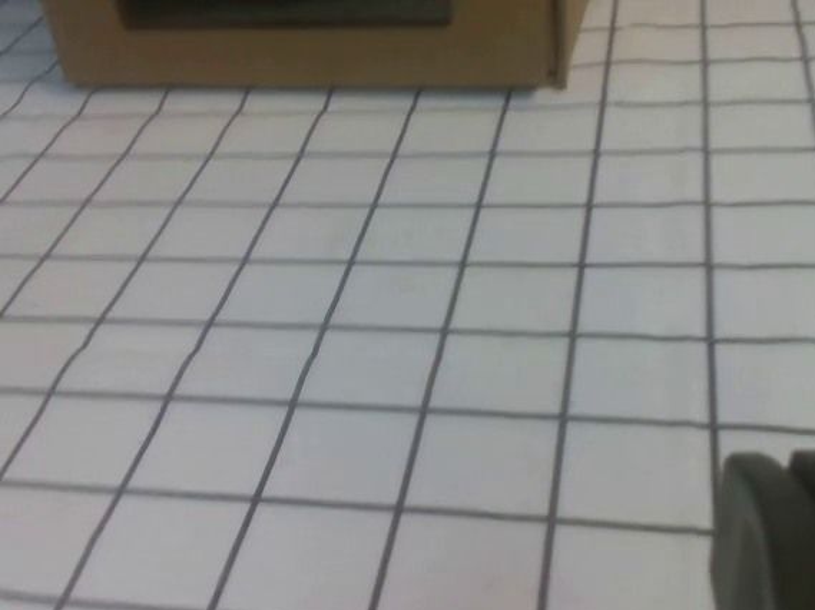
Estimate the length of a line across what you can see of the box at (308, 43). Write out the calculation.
True size ≈ 27.3 cm
Opposite edges: (56, 43), (573, 43)
Size in pixels = 573 - 56 = 517 px
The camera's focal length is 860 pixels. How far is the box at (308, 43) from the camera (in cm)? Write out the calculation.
Depth = focal length · true size / size in pixels = 860 · 27.3 / 517 = 45.4 cm
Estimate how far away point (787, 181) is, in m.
0.355
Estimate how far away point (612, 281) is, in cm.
32.5
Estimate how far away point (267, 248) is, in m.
0.367
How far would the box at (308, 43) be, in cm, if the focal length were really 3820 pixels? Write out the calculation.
Depth = focal length · true size / size in pixels = 3820 · 27.3 / 517 = 201.7 cm
